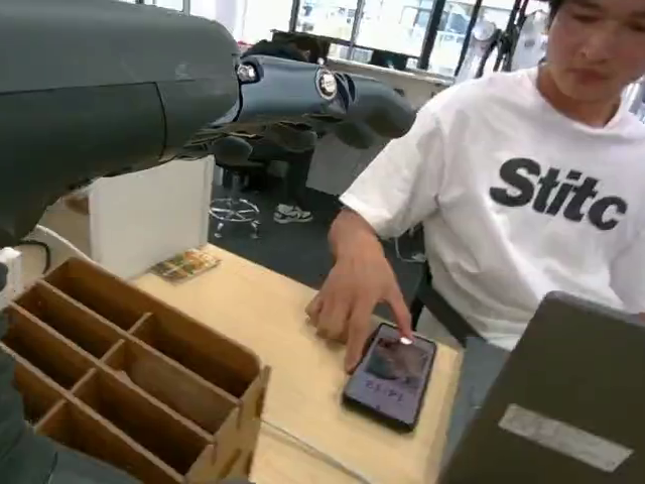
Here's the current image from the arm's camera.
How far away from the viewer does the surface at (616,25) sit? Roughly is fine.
0.54 m

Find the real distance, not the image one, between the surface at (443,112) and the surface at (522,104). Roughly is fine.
0.11 m

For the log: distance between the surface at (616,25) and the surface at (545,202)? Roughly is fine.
0.24 m

